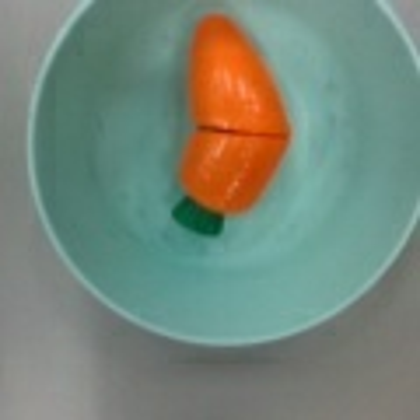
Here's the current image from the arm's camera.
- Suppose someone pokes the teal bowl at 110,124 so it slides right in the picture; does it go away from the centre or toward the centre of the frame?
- toward the centre
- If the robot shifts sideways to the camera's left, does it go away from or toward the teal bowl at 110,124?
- toward
